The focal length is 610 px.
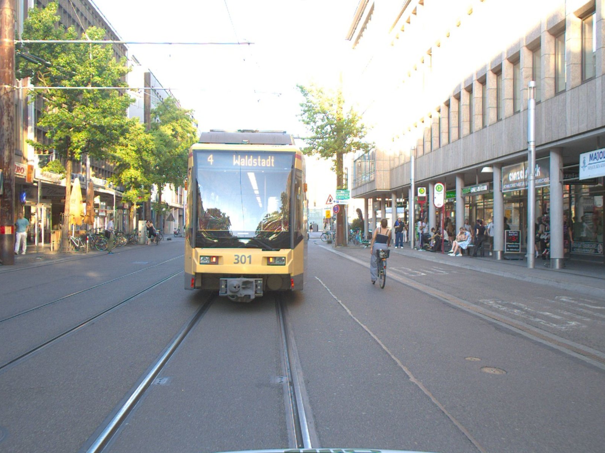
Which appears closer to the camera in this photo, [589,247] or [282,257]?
[282,257]

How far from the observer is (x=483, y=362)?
716 centimetres

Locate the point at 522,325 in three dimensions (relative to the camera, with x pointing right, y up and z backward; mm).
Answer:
(3618, -1558, -10064)

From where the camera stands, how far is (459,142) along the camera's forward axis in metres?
29.2

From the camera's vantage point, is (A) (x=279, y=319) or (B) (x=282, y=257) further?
(B) (x=282, y=257)

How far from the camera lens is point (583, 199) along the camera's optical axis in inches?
1002

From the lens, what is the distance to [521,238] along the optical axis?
995 inches

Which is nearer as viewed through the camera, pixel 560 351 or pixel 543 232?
pixel 560 351

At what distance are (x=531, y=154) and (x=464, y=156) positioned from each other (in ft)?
26.7

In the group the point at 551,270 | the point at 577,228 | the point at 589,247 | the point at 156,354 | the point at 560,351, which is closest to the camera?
the point at 156,354

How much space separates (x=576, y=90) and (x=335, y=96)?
24697mm

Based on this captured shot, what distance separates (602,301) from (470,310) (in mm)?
2958

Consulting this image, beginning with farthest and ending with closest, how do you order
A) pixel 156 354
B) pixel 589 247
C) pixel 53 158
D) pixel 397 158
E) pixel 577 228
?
pixel 397 158 → pixel 53 158 → pixel 577 228 → pixel 589 247 → pixel 156 354

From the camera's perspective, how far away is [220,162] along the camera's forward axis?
1134 cm

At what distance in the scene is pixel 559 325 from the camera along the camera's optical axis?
9987 mm

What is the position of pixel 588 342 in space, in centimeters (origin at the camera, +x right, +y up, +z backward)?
(402, -155, -861)

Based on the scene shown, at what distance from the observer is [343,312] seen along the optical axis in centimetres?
1104

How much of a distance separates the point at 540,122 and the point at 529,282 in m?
6.47

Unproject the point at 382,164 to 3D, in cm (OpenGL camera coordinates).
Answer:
(603, 443, -4580)

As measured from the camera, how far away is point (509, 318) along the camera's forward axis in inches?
436

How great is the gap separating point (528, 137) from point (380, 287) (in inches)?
371

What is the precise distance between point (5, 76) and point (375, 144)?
26758mm

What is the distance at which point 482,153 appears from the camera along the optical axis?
26166 millimetres
